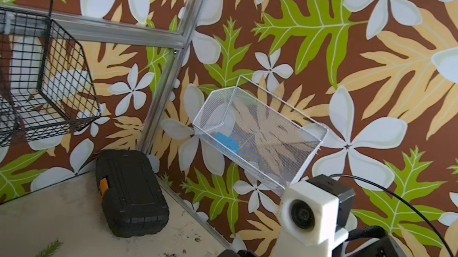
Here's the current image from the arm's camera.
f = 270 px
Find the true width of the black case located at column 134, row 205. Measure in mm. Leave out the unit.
143
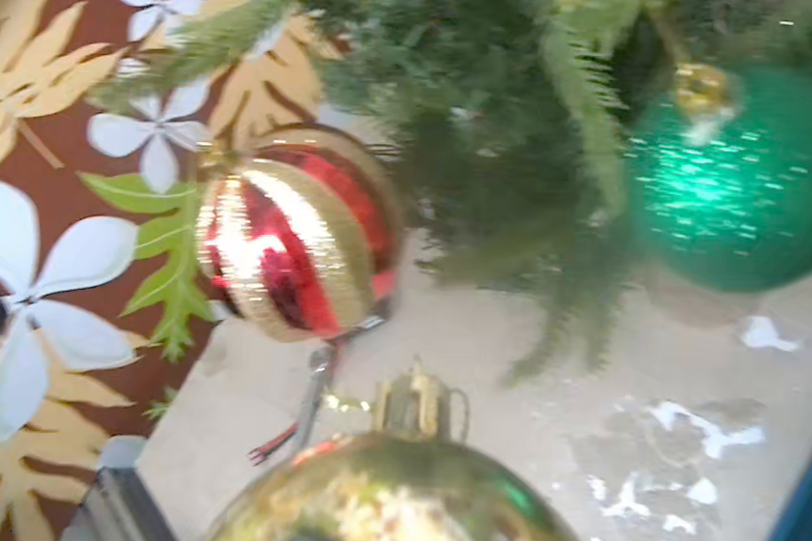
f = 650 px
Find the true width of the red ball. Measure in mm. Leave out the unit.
68
